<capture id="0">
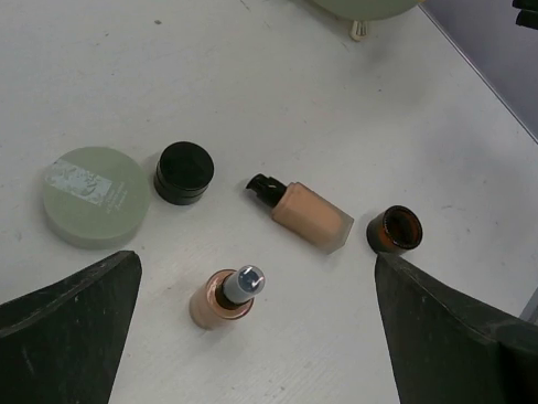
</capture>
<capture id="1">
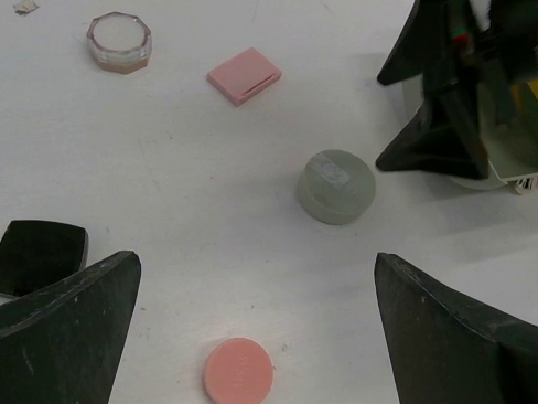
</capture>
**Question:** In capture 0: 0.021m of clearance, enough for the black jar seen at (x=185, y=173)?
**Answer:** No

